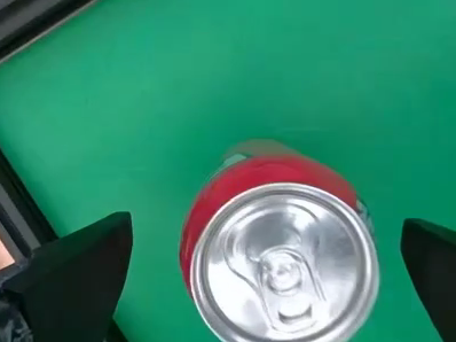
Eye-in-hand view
Tell me the sideways offset of the can at [280, 261] relative to the end effector. Reply in plain English.
My estimate is 0.4 cm right.
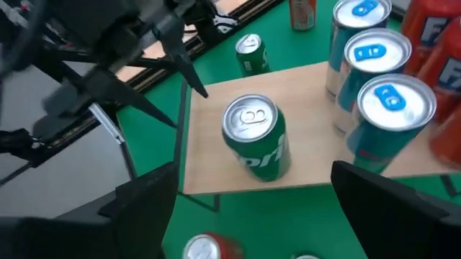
Tell me the sideways offset of the red can at [429, 15] relative to the end effector. Reply in plain English.
My estimate is 19.7 cm right.
